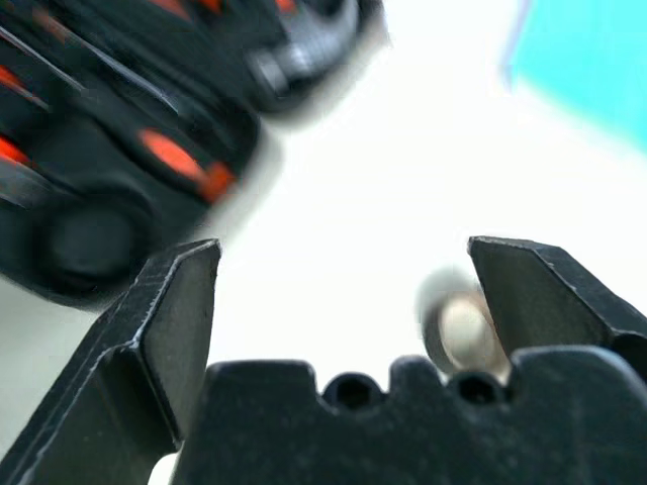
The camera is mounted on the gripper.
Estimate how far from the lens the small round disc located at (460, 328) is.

0.234 metres

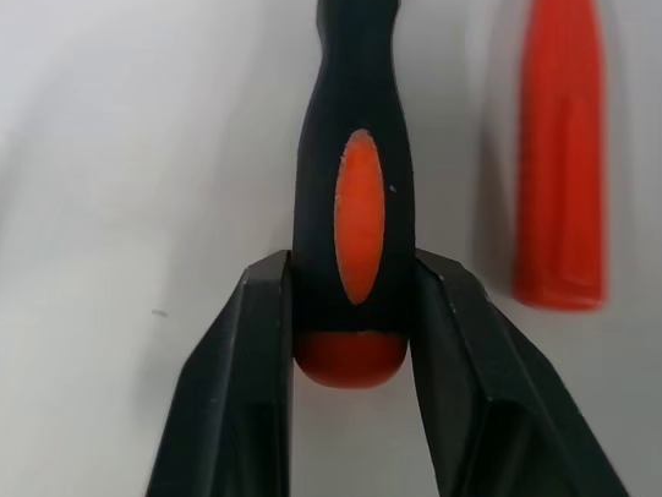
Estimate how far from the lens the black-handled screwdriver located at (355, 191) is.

0.084 metres

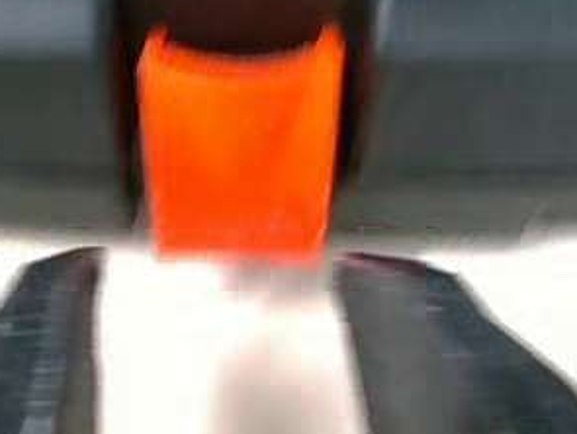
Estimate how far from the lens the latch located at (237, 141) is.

0.121 metres

